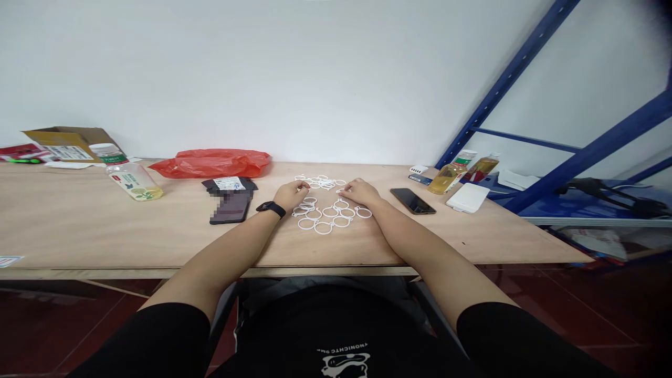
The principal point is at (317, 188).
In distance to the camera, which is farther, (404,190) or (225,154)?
(225,154)

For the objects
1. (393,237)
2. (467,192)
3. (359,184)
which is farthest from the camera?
(467,192)

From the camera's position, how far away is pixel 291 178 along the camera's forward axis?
641 mm

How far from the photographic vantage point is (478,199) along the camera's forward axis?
528 mm

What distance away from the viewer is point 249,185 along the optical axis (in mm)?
574

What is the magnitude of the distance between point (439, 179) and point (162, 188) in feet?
3.151

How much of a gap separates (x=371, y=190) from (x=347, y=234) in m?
0.183

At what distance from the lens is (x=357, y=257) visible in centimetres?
33.9

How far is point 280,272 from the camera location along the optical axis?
41.5 centimetres

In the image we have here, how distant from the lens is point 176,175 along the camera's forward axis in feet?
1.930

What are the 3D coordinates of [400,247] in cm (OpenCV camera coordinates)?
(16.3, 15.5, 31.9)

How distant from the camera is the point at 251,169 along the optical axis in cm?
61.7

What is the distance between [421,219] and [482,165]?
0.587 meters

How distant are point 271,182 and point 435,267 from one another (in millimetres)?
539

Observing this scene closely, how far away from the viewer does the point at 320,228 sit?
1.330 feet

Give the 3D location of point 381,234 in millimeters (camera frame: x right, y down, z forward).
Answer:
(156, 153, 400)

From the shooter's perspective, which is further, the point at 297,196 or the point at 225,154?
the point at 225,154

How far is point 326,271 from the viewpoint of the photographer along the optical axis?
42.3cm

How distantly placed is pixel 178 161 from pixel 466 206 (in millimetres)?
947

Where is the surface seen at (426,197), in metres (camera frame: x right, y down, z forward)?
(0.372, 0.045, 0.554)

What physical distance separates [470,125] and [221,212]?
1.013m

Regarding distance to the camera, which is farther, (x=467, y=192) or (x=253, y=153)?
(x=253, y=153)

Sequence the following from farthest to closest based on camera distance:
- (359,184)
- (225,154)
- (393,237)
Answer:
1. (225,154)
2. (359,184)
3. (393,237)
